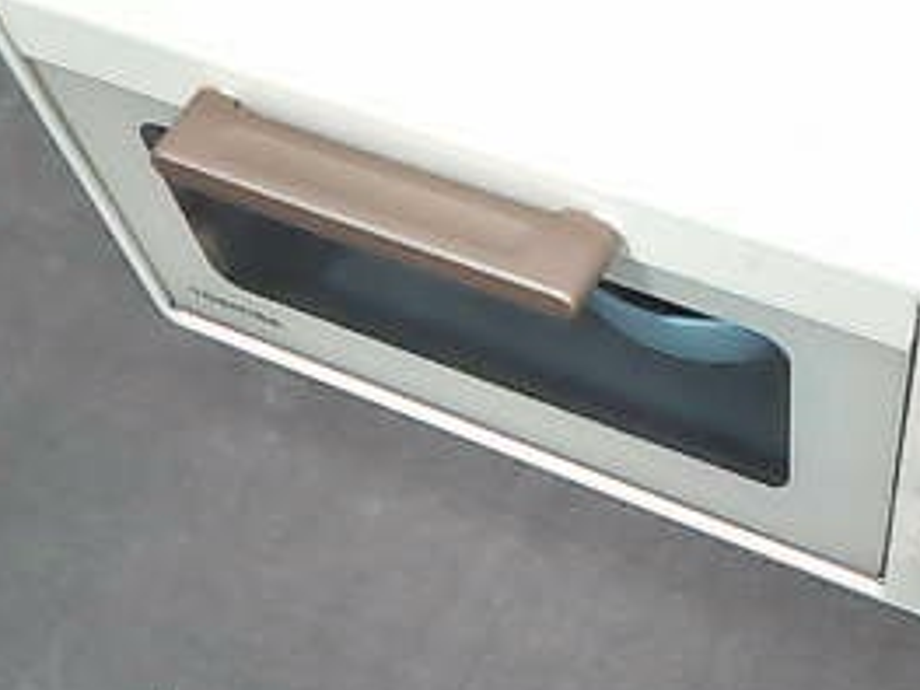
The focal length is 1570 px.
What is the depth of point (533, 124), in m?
0.401
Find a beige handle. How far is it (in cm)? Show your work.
Location: (540, 257)
Opposite edges: (368, 251), (397, 161)
Size in the image = sqrt((397 - 368)^2 + (251 - 161)^2) = 95 px
True size: about 2.6 cm
Distance from the camera = focal length * true size / size in the image = 1570 * 2.6 / 95 = 43.0 cm
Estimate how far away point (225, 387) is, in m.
0.626
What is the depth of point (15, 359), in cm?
64.7
